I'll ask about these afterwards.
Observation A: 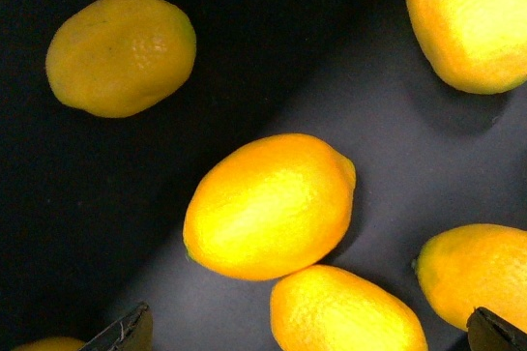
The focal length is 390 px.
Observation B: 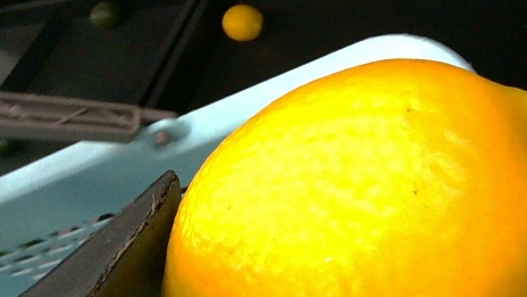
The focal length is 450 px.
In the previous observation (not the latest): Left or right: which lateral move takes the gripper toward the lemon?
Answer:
left
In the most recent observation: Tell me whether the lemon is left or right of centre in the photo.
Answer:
right
